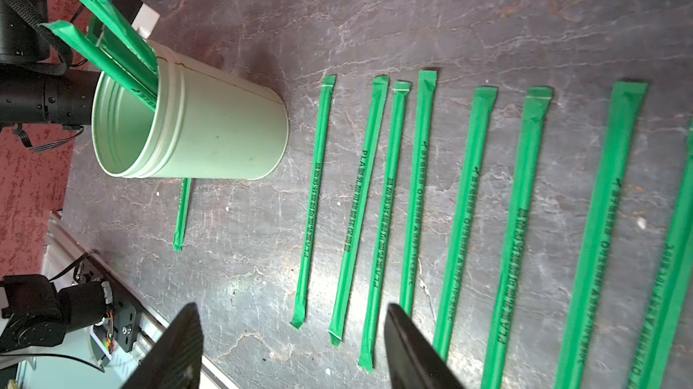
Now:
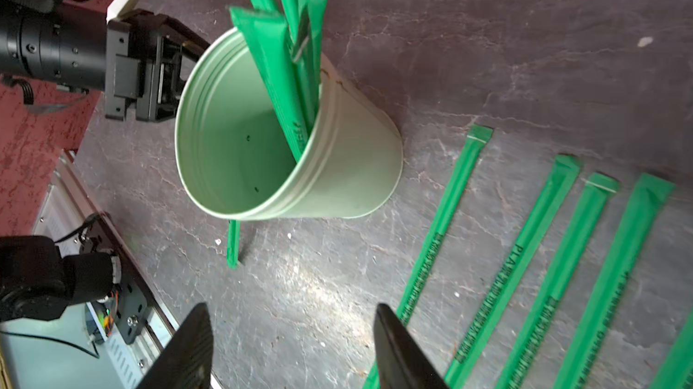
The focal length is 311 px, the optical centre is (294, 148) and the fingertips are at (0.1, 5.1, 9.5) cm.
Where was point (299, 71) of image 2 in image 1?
[105, 51]
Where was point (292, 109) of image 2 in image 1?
[126, 78]
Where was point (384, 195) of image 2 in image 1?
[280, 150]
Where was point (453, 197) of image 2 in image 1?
[322, 133]
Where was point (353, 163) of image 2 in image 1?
[232, 127]
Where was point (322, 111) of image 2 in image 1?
[162, 82]
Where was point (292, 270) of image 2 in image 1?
[233, 234]
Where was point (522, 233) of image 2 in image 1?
[365, 141]
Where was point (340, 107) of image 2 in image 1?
[182, 79]
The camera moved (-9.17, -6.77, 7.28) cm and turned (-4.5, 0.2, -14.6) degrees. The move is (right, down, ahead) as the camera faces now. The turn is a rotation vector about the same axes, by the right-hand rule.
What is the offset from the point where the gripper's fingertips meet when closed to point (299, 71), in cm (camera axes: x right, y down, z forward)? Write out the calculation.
Match in image 1: (105, 51)
Lens distortion: small
With the camera's turn undone = (105, 51) rotated by (4.5, -0.2, 14.6) degrees = (132, -23)
Disparity in x = 132 − 299 = -167 px
Pixels from centre = 132 − 294 = -162 px
Depth = (focal length × move right − pixels from centre × move ahead) / disparity = (311 × (-9.17) − (-162) × 7.28) / (-167) = (-2851.87 − (-1179.36)) / (-167) = -1672.51 / (-167) = 10.0 cm
Right of the camera ≈ 0.2 cm
Down from the camera ≈ -2.3 cm
From the fingertips = (right, down, depth) − fingertips = (0.2, -2.3, 10.0) − (0.1, 5.1, 9.5) = (0.1, -7.4, 0.5) cm
If I closed now, would that point be between the fingertips? no
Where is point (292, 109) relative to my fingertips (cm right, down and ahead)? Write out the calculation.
Match in image 1: (126, 78)
Lens distortion: small
With the camera's turn undone = (126, 78) rotated by (4.5, -0.2, 14.6) degrees = (147, 10)
Disparity in x = 147 − 292 = -145 px
Pixels from centre = 147 − 294 = -147 px
Depth = (focal length × move right − pixels from centre × move ahead) / disparity = (311 × (-9.17) − (-147) × 7.28) / (-145) = (-2851.87 − (-1070.16)) / (-145) = -1781.71 / (-145) = 12.3 cm
Right of the camera = (x − centre x) × depth / focal length = (292 − 294) × 12.3 / 311 = -0.1 cm
Down from the camera = (y − centre y) × depth / focal length = (109 − 148) × 12.3 / 311 = -1.5 cm
From the fingertips = (right, down, depth) − fingertips = (-0.1, -1.5, 12.3) − (0.1, 5.1, 9.5) = (-0.2, -6.6, 2.8) cm
If I closed now, would that point be between the fingertips? no
